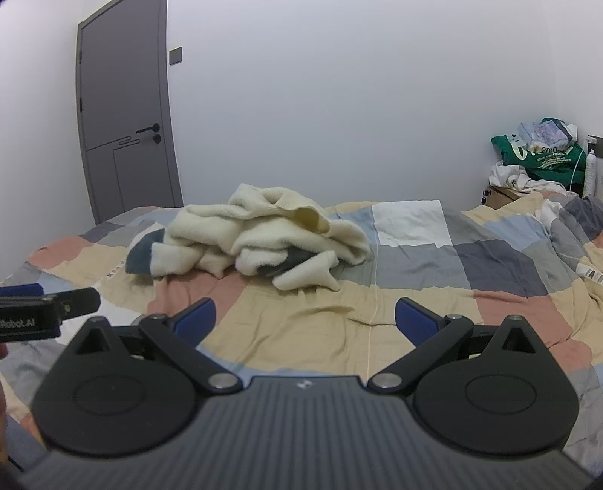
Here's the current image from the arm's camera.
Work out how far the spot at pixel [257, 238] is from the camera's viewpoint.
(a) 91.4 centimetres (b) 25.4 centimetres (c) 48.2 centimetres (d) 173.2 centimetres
(c) 48.2 centimetres

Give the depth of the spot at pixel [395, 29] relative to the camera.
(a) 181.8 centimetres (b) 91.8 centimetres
(b) 91.8 centimetres

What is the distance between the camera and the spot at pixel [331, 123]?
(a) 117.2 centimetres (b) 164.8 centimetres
(a) 117.2 centimetres

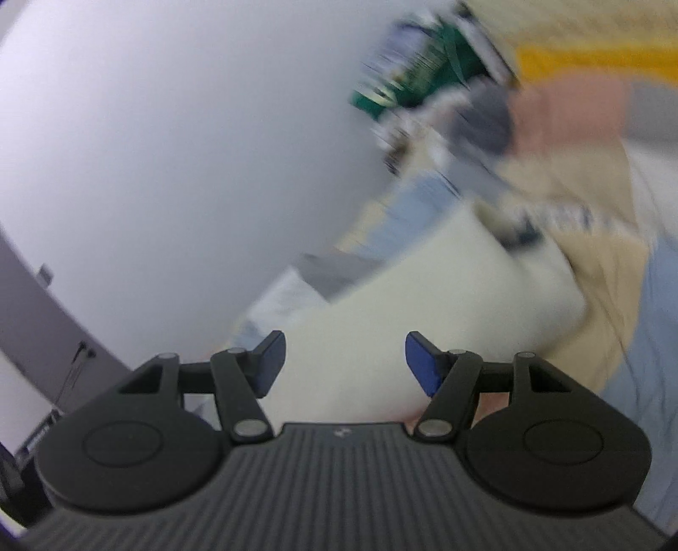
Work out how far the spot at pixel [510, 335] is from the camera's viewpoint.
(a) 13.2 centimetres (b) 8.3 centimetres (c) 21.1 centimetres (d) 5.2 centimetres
(c) 21.1 centimetres

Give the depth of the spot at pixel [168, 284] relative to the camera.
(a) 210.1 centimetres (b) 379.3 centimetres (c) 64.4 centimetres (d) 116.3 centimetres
(d) 116.3 centimetres

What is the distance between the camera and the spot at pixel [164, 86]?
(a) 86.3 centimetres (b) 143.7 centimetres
(a) 86.3 centimetres

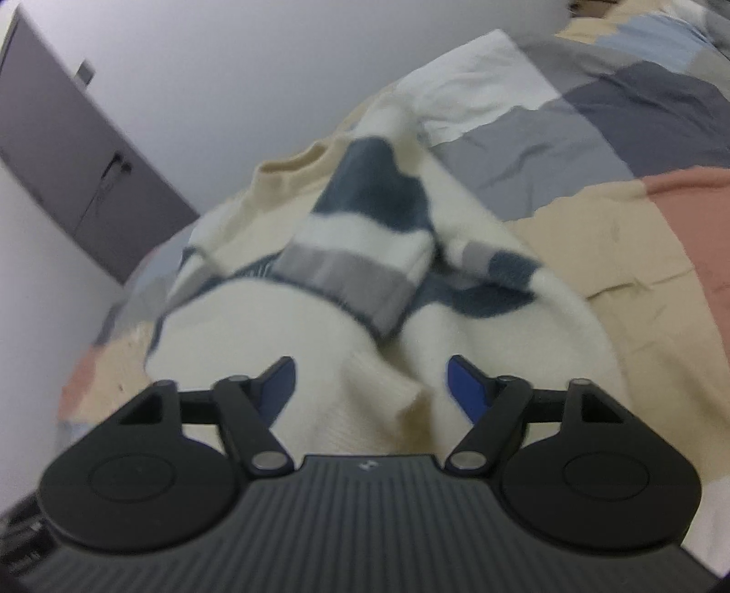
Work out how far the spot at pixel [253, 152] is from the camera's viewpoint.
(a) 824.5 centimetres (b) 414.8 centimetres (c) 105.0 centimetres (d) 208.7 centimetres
(c) 105.0 centimetres

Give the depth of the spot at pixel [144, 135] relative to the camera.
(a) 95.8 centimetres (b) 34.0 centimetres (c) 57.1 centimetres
(a) 95.8 centimetres

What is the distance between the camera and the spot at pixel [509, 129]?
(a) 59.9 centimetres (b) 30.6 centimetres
(b) 30.6 centimetres

